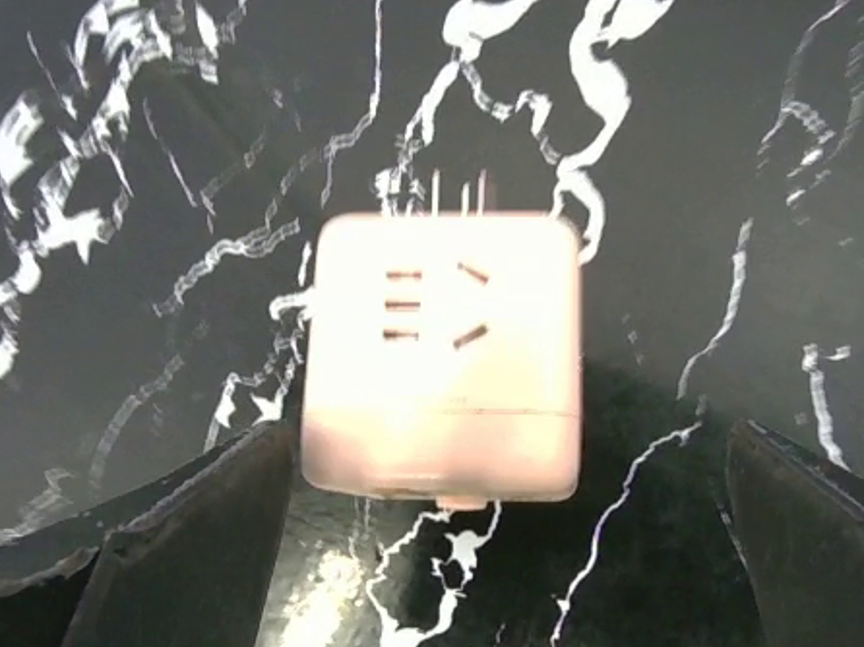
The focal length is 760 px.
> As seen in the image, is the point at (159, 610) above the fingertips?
No
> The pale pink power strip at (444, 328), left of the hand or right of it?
Left
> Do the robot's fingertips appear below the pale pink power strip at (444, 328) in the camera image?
Yes
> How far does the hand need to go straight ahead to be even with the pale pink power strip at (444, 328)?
0.7 in
